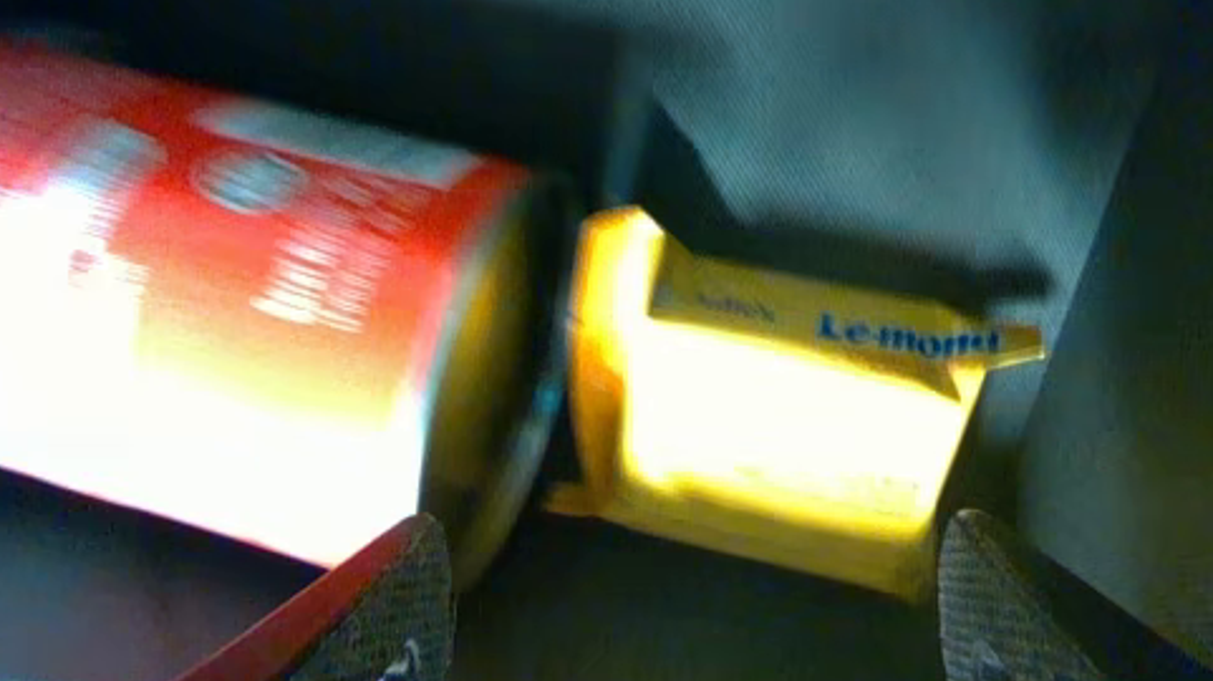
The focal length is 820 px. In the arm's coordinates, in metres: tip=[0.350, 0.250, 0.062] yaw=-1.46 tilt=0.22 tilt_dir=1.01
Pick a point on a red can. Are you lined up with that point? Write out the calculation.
Red can: pixel (225, 293)
Going straight down, the gripper lands at: (732, 414)
Error right in the image ≈ -0.061 m
Error up in the image ≈ 0.028 m
Image right, in the arm's axes = (cos(yaw), sin(yaw)) = (cos(-1.46), sin(-1.46)) = (0.111, -0.994)
Image up, in the arm's axes = (-sin(yaw), cos(yaw)) = (0.994, 0.111)
Move = error right * image right + error up * image up = -0.061 * (0.111, -0.994) + 0.028 * (0.994, 0.111) = (0.021, 0.064) m
Goal = tip + move = (0.350, 0.250) + (0.021, 0.064) = (0.371, 0.314) m
Length of the move = sqrt(0.021^2 + 0.064^2) = 0.067 m
Lined up (within 0.02 m)? 0.067 >= 0.02, so no
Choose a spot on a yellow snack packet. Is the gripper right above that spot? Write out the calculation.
Yellow snack packet: pixel (775, 389)
Going straight down, the gripper lands at: (732, 414)
Error right in the image ≈ 0.007 m
Error up in the image ≈ 0.005 m
Image right, in the arm's axes = (cos(yaw), sin(yaw)) = (cos(-1.46), sin(-1.46)) = (0.111, -0.994)
Image up, in the arm's axes = (-sin(yaw), cos(yaw)) = (0.994, 0.111)
Move = error right * image right + error up * image up = 0.007 * (0.111, -0.994) + 0.005 * (0.994, 0.111) = (0.006, -0.006) m
Goal = tip + move = (0.350, 0.250) + (0.006, -0.006) = (0.356, 0.244) m
Length of the move = sqrt(0.006^2 + (-0.006)^2) = 0.008 m
Lined up (within 0.02 m)? 0.008 < 0.02, so yes
